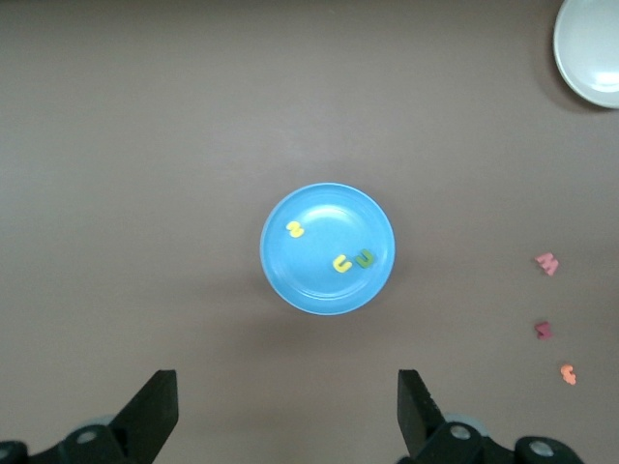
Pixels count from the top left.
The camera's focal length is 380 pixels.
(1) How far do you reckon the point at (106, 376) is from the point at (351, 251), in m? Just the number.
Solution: 0.437
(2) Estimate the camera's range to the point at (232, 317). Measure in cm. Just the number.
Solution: 58.8
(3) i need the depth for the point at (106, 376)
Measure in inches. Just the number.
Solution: 23.3
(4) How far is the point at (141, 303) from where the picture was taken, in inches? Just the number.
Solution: 22.9
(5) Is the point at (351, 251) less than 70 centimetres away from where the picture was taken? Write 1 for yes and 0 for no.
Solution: 1
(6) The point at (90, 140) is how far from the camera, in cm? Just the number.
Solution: 55.8
